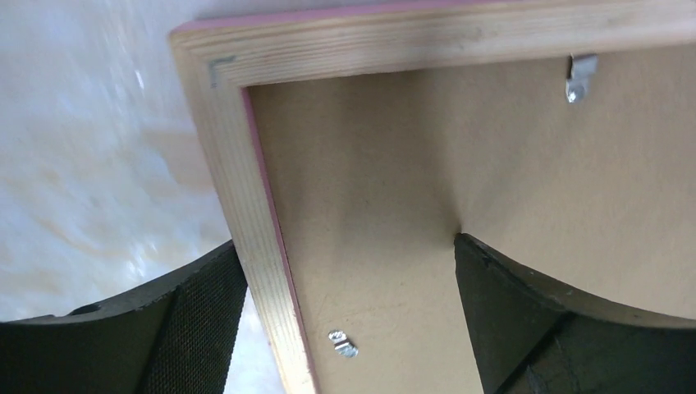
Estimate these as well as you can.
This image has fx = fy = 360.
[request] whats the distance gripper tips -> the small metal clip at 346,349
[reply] 2.6in.
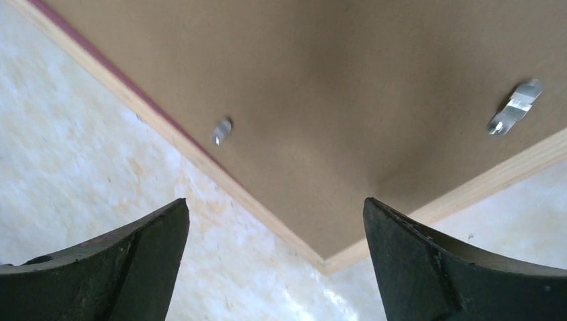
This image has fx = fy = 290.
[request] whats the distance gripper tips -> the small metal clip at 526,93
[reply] 4.5in.
